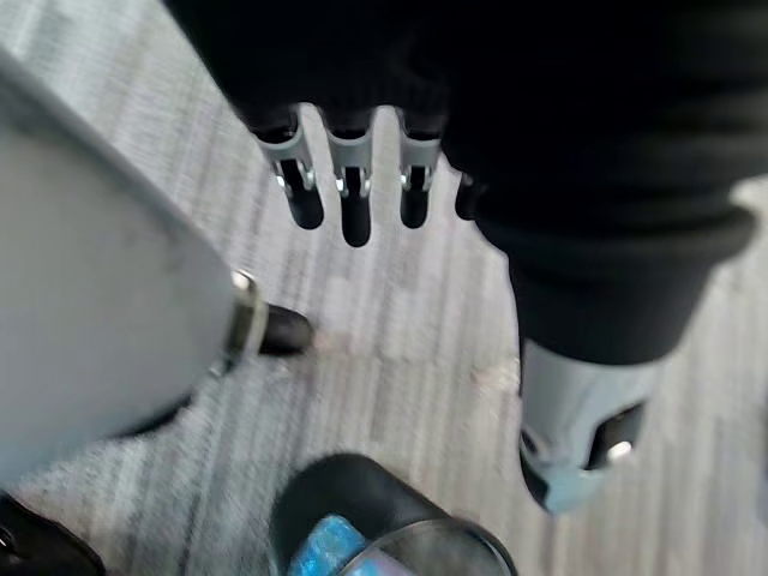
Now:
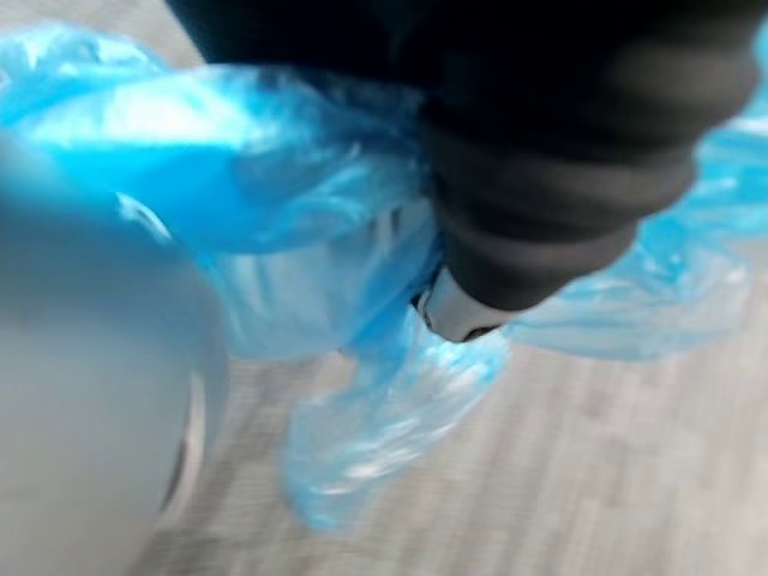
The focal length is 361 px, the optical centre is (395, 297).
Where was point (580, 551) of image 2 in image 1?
[710, 326]
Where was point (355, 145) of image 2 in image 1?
out of view
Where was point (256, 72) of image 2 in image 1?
out of view
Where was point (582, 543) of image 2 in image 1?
[711, 318]
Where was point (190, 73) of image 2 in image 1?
out of view
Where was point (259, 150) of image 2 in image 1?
out of view
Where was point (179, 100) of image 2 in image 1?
out of view
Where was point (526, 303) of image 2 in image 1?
on the gripper
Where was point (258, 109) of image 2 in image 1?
out of view
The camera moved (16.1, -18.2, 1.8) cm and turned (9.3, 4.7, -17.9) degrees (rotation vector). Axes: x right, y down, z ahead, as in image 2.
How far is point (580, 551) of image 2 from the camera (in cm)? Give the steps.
Same point in image 1: (710, 326)
Lens distortion: small
With the camera's turn undone = (710, 326) rotated by (-9.3, -4.7, 17.9) degrees = (643, 472)
Parallax in y = 472 - 551 = -79 px
Pixels from centre = 472 - 297 = 175 px
Depth = (focal length * move down - pixels from centre * move ahead) / parallax = (361 * (-18.2) - 175 * 1.8) / (-79) = (-6570.2 - 315) / (-79) = -6885.2 / (-79) = 87.2 cm
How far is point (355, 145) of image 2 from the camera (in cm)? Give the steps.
Same point in image 1: out of view, so can't triangulate
Depth ≈ 6.9 cm
